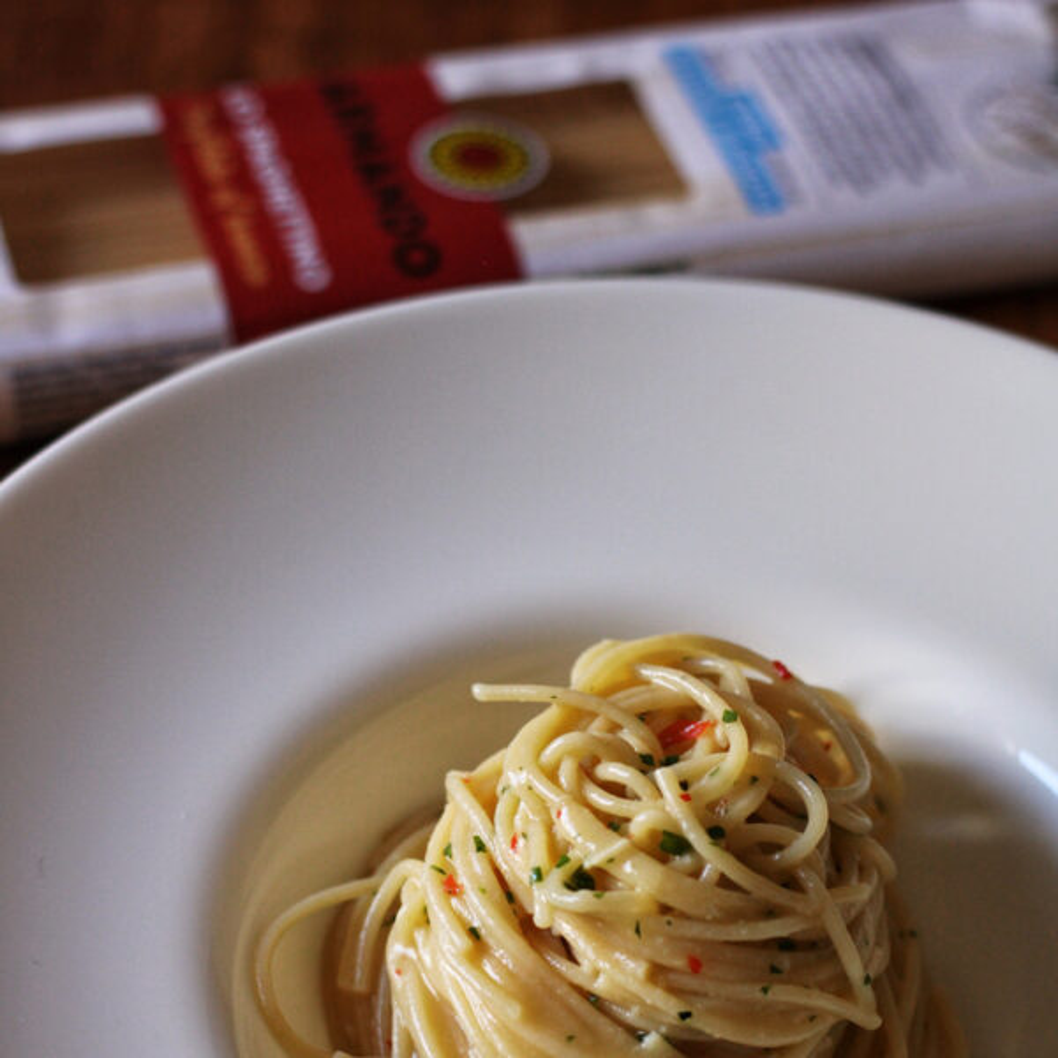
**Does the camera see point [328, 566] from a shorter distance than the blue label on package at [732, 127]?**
Yes.

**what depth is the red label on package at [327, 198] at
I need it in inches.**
21.9 in.

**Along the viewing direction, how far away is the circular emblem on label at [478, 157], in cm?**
57.3 cm.

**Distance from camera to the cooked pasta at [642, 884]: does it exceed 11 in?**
Yes.

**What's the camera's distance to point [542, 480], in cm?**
45.7 cm.

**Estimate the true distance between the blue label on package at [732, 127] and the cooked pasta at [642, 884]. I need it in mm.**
237 mm.

